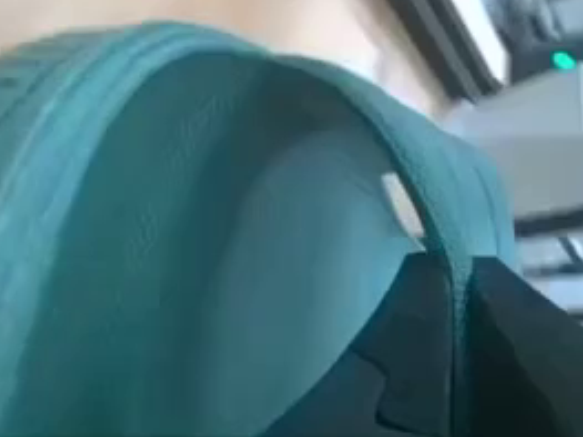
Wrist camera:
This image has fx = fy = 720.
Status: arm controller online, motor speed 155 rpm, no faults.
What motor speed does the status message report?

155 rpm

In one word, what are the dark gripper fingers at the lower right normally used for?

Grasping

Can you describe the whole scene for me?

A hollow teal object fills most of the view, seen from close up with its curved rim and inside showing. Dark gripper fingers are at its edge in the lower right. The background is blurry, with a pale tan surface and some grey and black equipment with a small green light.

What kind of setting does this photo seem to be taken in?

Indoors, with equipment nearby

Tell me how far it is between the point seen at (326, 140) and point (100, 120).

2.1 inches

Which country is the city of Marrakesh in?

Morocco

